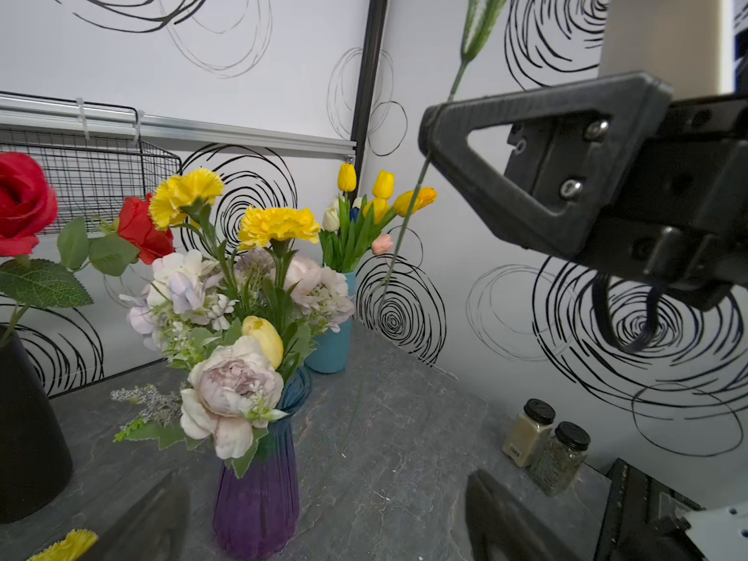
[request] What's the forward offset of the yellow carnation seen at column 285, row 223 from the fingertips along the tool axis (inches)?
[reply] 7.7 inches more.
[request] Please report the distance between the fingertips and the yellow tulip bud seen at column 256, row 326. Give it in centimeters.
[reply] Distance is 17.0 centimeters.
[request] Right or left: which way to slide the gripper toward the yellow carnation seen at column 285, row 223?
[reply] I'm going with left.
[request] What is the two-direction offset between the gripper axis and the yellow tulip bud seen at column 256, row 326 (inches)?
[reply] It's 2.2 inches to the left and 1.8 inches down in the gripper's frame.
